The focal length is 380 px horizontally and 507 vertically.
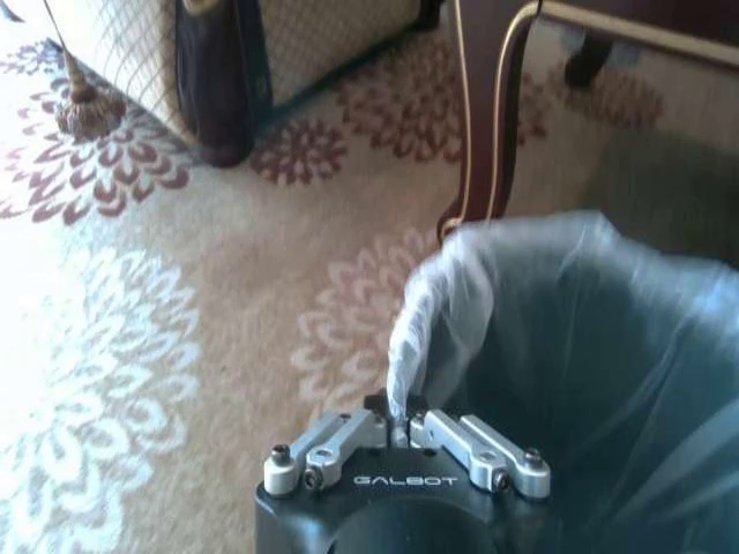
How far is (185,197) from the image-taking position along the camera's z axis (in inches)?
31.71

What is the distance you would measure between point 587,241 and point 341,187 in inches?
25.33

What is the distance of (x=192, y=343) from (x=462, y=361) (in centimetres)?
52.4

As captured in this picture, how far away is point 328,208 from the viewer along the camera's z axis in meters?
0.80

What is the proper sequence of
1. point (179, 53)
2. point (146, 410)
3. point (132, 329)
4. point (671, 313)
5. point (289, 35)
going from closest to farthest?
point (671, 313)
point (146, 410)
point (132, 329)
point (179, 53)
point (289, 35)

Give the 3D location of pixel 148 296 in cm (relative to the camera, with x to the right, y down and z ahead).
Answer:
(-41.1, 2.3, 68.0)

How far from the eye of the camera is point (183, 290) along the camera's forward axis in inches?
26.67

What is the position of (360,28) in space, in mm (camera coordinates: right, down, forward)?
(-36, -503, 1000)

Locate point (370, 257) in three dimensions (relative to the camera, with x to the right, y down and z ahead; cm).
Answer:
(-0.8, -3.1, 72.6)

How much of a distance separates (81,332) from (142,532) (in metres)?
0.31

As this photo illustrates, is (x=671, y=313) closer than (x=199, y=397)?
Yes

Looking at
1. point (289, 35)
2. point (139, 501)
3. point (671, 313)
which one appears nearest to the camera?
point (671, 313)

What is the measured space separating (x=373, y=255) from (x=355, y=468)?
1.929 ft

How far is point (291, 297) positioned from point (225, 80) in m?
0.36

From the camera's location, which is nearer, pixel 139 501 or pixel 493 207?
pixel 139 501

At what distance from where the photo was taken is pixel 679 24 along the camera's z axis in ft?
1.25

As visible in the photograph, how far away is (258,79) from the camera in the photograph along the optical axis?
817 mm

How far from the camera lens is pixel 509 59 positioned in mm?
512

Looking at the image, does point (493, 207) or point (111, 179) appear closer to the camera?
point (493, 207)

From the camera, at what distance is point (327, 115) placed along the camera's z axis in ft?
3.26

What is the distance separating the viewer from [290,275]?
69.0 cm

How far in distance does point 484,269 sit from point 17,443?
2.227 ft

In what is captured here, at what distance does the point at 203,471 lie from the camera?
1.706 feet
